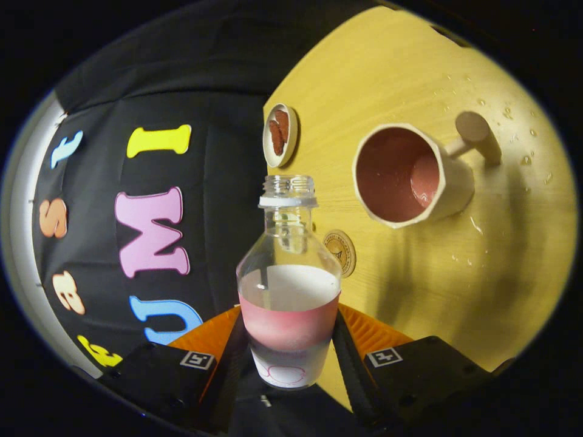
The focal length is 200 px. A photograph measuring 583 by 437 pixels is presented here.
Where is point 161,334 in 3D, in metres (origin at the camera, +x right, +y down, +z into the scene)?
(-0.541, 0.536, 0.547)

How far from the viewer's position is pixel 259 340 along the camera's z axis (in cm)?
9.9

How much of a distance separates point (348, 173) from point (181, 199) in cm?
61.2

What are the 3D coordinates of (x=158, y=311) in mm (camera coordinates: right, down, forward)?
(-525, 407, 566)

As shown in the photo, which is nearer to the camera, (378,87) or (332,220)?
(378,87)

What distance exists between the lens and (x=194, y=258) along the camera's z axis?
0.660 m

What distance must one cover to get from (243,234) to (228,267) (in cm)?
15.9

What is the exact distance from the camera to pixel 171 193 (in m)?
0.652

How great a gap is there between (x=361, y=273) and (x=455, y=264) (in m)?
0.178

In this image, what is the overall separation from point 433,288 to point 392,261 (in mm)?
81

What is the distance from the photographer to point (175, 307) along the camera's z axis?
0.598m

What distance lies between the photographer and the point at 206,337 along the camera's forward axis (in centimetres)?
8.8

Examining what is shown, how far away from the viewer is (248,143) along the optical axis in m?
0.794

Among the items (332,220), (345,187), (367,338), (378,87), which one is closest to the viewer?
(367,338)

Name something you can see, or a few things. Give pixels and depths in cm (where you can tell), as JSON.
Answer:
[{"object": "bottle", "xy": [289, 285], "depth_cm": 9.3}, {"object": "cup", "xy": [411, 176], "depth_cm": 20.3}, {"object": "small dish", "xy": [280, 135], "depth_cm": 53.4}, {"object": "wooden counter", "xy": [420, 66]}, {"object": "coaster", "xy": [342, 252], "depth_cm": 35.6}]

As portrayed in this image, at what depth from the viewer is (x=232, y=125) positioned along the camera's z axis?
2.537ft

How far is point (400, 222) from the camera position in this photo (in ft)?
0.437

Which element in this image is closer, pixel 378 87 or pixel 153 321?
pixel 378 87
